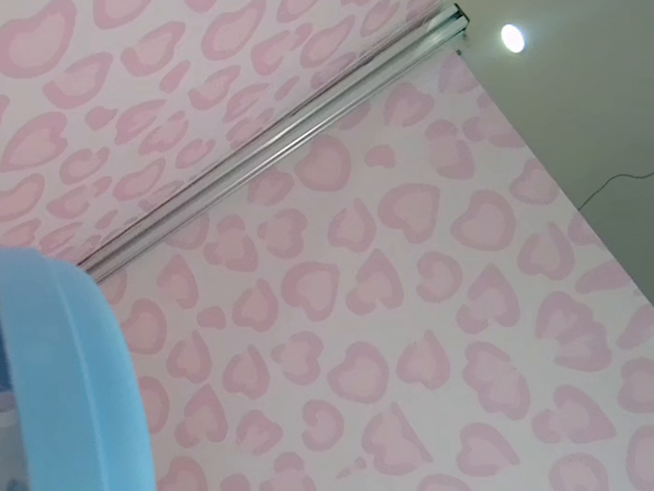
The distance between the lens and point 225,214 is 85.5 centimetres.
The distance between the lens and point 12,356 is 7.9 centimetres.
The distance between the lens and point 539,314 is 85.9 centimetres.
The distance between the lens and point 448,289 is 85.7 centimetres.
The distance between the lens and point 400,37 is 88.3 centimetres.
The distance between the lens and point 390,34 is 87.3 centimetres.
